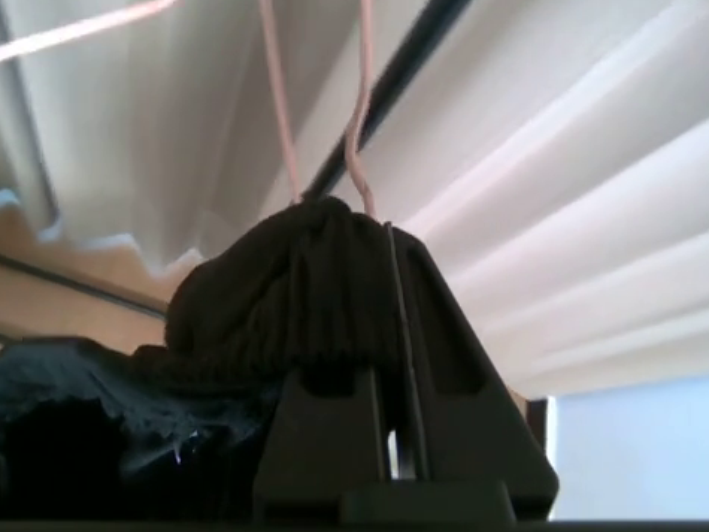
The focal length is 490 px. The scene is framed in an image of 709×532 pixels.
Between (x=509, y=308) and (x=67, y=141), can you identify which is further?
(x=509, y=308)

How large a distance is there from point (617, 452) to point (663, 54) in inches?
40.03

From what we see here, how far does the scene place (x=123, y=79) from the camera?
2.253 ft

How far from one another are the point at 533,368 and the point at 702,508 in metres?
0.45

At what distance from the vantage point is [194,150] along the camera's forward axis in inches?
31.43

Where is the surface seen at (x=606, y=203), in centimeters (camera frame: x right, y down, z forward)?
(34.1, -8.4, 66.7)

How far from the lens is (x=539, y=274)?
0.88 m

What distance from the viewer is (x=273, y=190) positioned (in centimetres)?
77.9

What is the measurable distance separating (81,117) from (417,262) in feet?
2.63

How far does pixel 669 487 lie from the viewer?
3.410 feet

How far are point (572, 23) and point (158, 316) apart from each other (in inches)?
41.07

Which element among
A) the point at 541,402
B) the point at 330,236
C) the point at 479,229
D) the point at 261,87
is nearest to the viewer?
the point at 330,236

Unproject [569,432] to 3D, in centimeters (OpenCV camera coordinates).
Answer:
(58.1, 45.1, 133.0)

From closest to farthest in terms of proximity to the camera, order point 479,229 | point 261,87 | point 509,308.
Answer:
point 261,87 → point 479,229 → point 509,308

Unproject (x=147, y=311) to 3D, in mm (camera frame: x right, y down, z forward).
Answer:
(-508, 111, 1167)

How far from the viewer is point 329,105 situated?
23.89 inches

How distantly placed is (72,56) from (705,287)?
40.13 inches

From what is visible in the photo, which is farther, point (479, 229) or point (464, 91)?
point (479, 229)

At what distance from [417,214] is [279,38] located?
0.33m

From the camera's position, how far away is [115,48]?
629 millimetres

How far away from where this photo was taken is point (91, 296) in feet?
3.71

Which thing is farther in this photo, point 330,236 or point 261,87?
point 261,87

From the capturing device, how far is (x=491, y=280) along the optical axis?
0.93 metres
